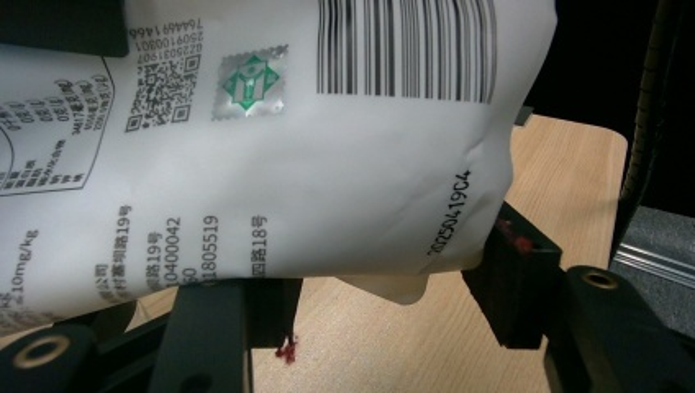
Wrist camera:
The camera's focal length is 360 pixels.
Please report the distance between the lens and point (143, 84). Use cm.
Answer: 6.0 centimeters
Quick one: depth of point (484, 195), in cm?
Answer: 6.3 centimeters
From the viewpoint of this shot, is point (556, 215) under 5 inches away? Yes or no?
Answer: no
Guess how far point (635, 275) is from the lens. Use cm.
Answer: 88.3 centimeters
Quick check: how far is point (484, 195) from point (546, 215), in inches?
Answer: 8.1 inches
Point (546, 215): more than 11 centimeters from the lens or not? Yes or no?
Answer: yes
